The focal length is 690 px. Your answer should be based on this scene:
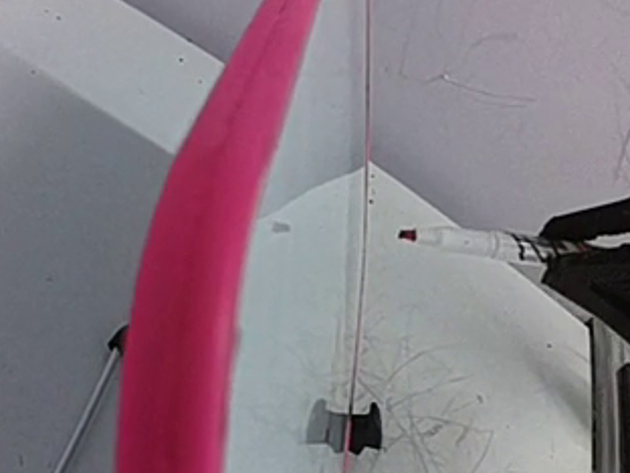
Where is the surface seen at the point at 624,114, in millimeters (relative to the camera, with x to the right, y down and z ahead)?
(317, -129, 653)

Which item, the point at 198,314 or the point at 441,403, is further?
the point at 441,403

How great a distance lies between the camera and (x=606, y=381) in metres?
0.645

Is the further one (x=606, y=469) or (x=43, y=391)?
(x=606, y=469)

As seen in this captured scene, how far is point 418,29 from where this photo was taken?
676mm

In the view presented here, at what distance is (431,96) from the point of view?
0.703 metres

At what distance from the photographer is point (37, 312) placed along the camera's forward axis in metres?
0.369

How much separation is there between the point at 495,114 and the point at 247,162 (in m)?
0.681

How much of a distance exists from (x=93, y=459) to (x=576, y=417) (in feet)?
1.456

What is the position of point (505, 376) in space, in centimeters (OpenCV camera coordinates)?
(16.6, 11.8, 56.9)

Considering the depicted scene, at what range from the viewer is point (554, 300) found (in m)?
0.736

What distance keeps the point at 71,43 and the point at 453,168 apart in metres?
0.409

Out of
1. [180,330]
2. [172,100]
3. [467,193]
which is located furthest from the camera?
[467,193]

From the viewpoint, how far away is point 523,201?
0.722 m

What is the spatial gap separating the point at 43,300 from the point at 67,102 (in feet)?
0.704

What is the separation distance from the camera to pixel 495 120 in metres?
0.695

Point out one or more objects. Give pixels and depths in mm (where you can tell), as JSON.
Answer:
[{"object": "folding stand leg", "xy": [73, 437], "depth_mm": 326}, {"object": "marker", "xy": [467, 245]}]

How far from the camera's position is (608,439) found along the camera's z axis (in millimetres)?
574
